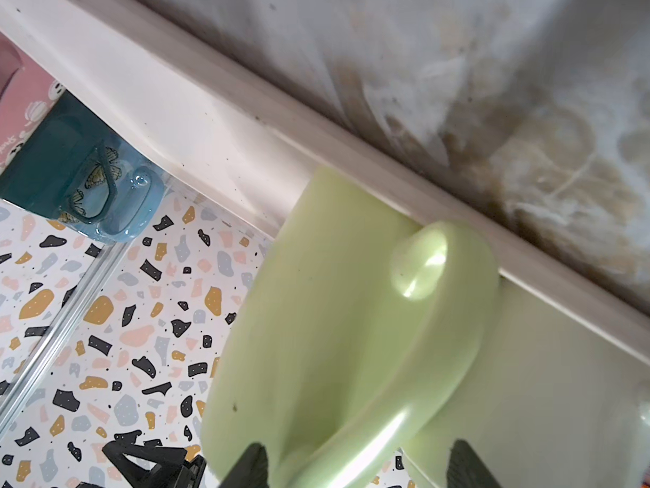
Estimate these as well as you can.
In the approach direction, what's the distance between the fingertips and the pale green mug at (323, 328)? 2.3 centimetres
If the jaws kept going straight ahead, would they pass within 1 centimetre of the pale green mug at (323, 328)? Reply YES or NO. NO
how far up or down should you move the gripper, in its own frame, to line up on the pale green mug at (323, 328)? up by 2.3 centimetres
